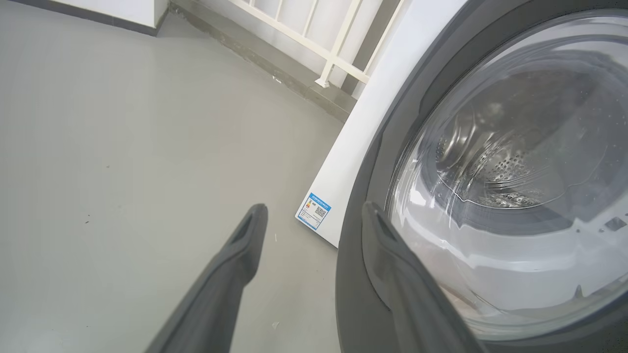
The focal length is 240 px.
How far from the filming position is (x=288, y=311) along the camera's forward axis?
545mm

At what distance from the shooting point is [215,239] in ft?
1.976

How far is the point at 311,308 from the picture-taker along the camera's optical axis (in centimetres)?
57.2

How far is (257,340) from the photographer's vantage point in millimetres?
475

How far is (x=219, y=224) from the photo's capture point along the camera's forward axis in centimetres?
64.4

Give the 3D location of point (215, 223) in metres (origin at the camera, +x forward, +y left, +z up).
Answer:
(0.642, 0.257, -0.144)

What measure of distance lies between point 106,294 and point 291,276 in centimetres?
37.6

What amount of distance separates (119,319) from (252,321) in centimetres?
23.7

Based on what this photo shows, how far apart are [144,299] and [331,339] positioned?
0.392m

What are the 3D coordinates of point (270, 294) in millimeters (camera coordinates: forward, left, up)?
(556, 97, -290)

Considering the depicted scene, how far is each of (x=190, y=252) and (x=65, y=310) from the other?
0.222 meters

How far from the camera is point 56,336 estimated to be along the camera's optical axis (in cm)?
34.4

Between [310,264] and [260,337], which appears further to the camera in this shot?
[310,264]

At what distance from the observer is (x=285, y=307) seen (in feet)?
1.799

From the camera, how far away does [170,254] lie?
0.529 meters

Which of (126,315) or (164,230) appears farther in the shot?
(164,230)

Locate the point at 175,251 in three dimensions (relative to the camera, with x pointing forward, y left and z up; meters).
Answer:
(0.539, 0.308, -0.185)

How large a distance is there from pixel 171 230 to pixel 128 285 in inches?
5.99

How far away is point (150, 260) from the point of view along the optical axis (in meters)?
0.499

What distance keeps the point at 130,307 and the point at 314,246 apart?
44.4 centimetres
